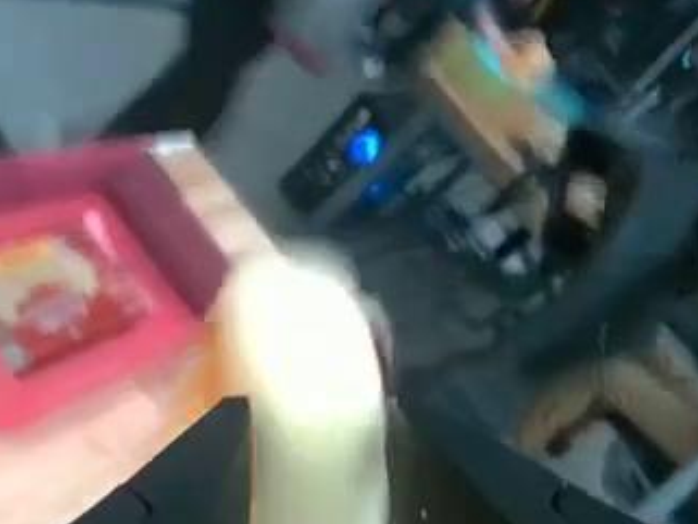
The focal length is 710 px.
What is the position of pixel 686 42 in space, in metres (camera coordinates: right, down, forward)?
(1.530, -1.003, 3.496)

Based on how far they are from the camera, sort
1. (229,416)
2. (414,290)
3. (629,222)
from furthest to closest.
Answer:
(414,290) > (629,222) > (229,416)

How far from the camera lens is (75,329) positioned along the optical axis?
51.2 cm

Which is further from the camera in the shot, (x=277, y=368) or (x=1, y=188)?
(x=1, y=188)

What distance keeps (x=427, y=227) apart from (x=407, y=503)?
9.431 ft

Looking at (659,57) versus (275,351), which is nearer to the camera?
(275,351)

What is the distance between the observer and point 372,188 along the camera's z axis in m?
2.400

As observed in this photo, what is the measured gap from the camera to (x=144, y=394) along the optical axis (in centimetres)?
54.3

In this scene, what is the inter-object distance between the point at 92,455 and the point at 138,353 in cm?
8.9

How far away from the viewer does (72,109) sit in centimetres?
220.2

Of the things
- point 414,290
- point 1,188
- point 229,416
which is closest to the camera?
point 229,416

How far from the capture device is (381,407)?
0.112 meters

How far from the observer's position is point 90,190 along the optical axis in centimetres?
63.3

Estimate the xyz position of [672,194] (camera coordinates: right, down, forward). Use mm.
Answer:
(90, -19, 211)

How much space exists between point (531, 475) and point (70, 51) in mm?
2652

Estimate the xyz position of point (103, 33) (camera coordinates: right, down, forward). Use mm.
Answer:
(-936, -869, 2629)

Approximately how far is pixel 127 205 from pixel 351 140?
1.849 m

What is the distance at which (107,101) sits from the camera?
7.801 ft

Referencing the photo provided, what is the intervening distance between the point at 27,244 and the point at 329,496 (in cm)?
50.0

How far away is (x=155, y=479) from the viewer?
0.072 meters

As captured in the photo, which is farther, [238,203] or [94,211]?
[238,203]

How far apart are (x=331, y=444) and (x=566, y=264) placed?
176mm

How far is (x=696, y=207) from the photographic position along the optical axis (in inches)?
8.18
